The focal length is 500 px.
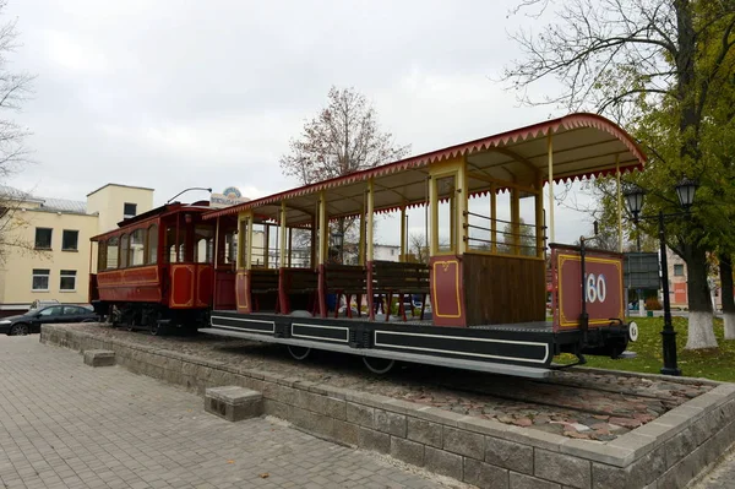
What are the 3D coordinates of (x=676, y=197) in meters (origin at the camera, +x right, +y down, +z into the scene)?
(6.29, -0.95, 10.23)

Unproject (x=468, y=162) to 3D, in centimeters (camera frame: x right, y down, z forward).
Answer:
(136, -110, 675)

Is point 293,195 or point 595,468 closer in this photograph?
point 595,468

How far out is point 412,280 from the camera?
25.8 feet

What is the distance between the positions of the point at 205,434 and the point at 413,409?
99.4 inches

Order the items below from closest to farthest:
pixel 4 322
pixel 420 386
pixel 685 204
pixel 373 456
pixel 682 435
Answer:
pixel 682 435 → pixel 373 456 → pixel 420 386 → pixel 685 204 → pixel 4 322

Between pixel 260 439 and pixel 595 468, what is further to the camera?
pixel 260 439

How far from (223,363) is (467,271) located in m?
4.15

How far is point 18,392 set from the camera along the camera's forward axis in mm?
8016

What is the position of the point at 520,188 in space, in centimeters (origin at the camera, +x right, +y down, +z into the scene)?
(214, -79, 705)

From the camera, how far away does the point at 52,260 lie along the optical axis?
1230 inches

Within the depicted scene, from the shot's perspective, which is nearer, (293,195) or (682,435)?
(682,435)

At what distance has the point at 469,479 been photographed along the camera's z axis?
3898mm

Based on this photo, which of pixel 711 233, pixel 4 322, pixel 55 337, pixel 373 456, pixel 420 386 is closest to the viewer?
pixel 373 456

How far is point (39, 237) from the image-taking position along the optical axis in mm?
31484

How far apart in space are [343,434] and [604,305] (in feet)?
10.3

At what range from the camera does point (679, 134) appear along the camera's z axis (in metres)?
10.1

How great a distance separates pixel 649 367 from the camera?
29.0ft

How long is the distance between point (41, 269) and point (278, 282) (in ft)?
93.5

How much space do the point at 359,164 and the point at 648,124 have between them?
40.2 feet

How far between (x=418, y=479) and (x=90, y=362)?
885 cm

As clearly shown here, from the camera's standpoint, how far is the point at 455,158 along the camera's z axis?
5.95 metres

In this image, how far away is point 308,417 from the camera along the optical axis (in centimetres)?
557
